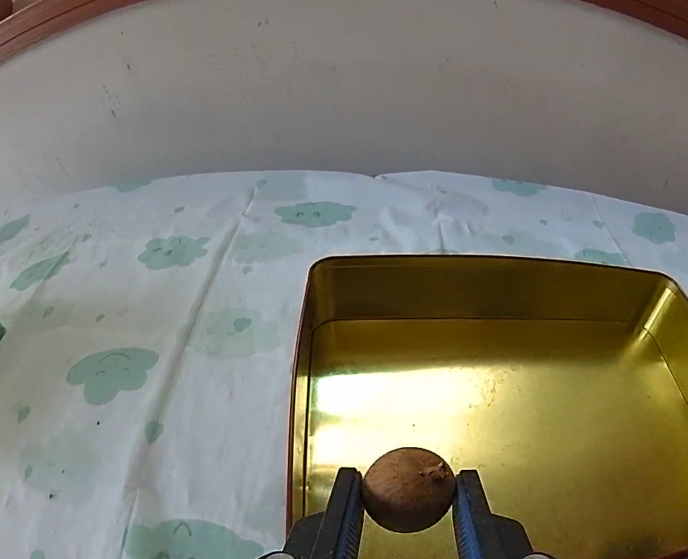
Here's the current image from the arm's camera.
Operator: I want to know how far the spot at (317, 520) is from the camera. (in m) No need to be exact.
Robot: 0.09
Operator: The small round brown fruit at (406, 489) is how far from the camera, in m? No need to be exact.
Robot: 0.10
Operator: Which sits closer to the camera, the spot at (419, 304) or the spot at (545, 173), in this frame?
Robot: spot at (419, 304)
Operator: Pick the nearer of the spot at (141, 61) and the spot at (363, 342).
Robot: spot at (363, 342)
Operator: How far does the spot at (490, 124) lie from the point of view of this shot, in m? No need to be exact.
Robot: 0.51
